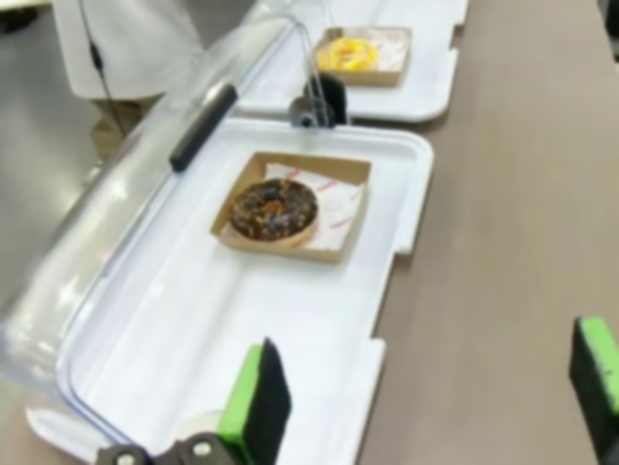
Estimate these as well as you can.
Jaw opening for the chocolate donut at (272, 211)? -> 0.091 meters
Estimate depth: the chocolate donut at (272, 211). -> 0.539 meters
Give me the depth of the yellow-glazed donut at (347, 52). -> 0.766 meters
